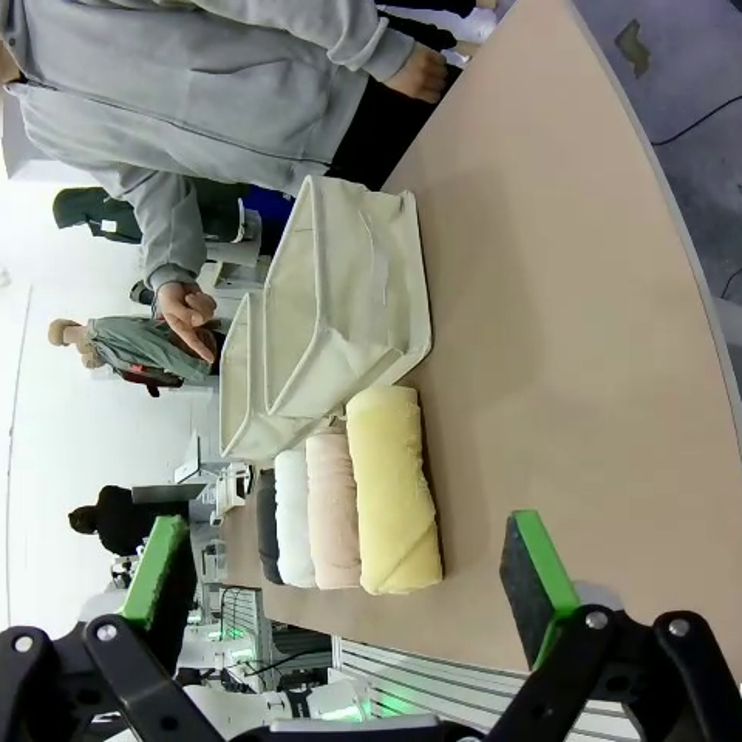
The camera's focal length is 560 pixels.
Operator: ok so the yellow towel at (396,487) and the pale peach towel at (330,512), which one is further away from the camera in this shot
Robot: the pale peach towel
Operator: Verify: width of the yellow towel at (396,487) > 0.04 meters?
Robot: yes
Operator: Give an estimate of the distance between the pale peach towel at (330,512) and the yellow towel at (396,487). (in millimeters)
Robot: 179 millimeters
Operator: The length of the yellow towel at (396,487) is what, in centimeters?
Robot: 21.0 centimeters
